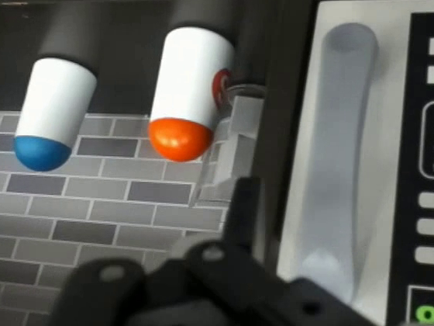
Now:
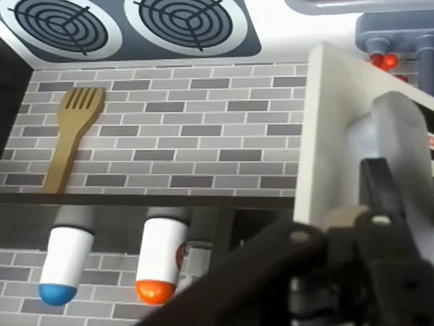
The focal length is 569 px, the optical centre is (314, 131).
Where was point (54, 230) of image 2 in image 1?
[38, 63]
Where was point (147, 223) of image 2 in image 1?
[169, 36]
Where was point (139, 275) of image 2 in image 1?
[155, 114]
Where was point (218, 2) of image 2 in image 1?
out of view
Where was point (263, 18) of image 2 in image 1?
out of view
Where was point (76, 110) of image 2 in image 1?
out of view
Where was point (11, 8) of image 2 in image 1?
out of view
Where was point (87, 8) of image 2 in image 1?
out of view
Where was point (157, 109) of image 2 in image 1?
out of view
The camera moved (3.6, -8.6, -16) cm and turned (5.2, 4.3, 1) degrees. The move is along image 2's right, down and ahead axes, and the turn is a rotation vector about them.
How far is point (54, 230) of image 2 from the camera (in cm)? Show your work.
Same point in image 1: (38, 63)
Lens distortion: small
Corrected for the turn = (38, 63) rotated by (-5.2, -4.3, -1) degrees = (-16, 119)
Disparity in y = 119 - 230 = -111 px
Pixels from centre = 119 - 131 = -12 px
Depth = (focal length * move down - pixels from centre * move ahead) / disparity = (569 * (-8.6) - (-12) * (-16)) / (-111) = (-4893.4 - 192) / (-111) = -5085.4 / (-111) = 45.8 cm
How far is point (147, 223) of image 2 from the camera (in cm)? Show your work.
Same point in image 1: (169, 36)
Lens distortion: small
Corrected for the turn = (169, 36) rotated by (-5.2, -4.3, -1) degrees = (123, 90)
Disparity in y = 90 - 223 = -133 px
Pixels from centre = 90 - 131 = -41 px
Depth = (focal length * move down - pixels from centre * move ahead) / disparity = (569 * (-8.6) - (-41) * (-16)) / (-133) = (-4893.4 - 656) / (-133) = -5549.4 / (-133) = 41.7 cm
